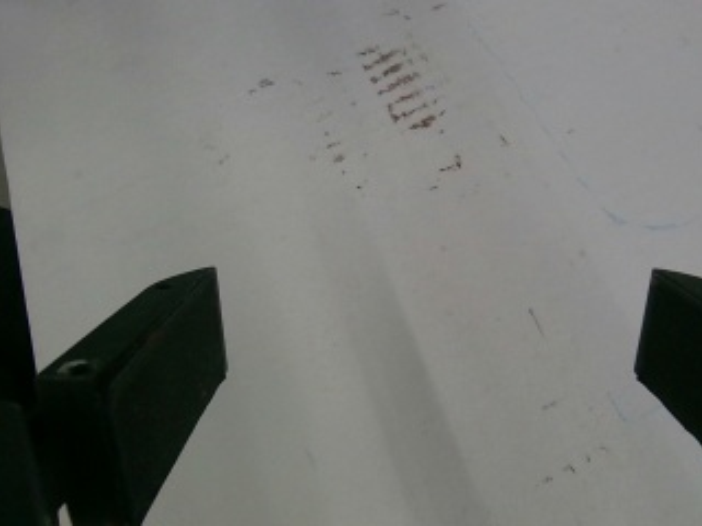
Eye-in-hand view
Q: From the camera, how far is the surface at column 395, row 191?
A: Roughly 26.3 centimeters.
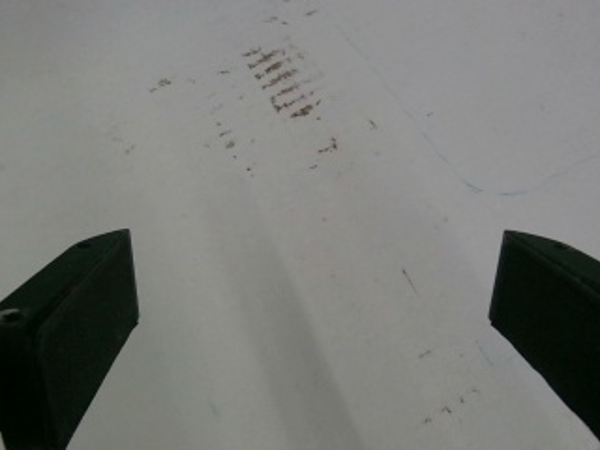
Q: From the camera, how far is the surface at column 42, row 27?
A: Roughly 31.0 centimeters.
